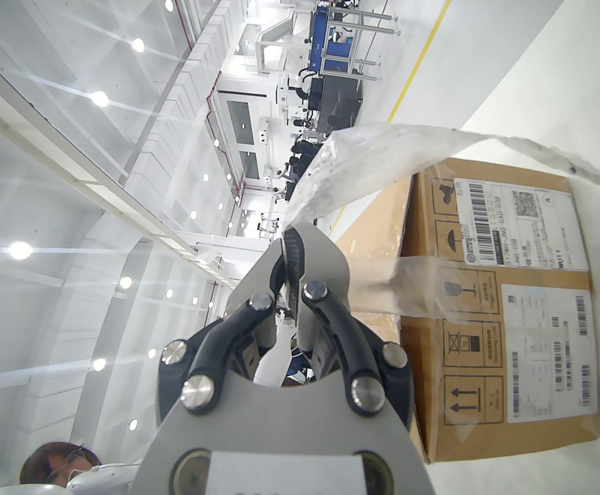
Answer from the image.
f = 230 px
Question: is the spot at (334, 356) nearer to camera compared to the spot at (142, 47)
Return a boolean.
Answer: True

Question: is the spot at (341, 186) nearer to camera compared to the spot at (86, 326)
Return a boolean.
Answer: True

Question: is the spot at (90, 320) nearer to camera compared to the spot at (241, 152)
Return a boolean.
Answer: True

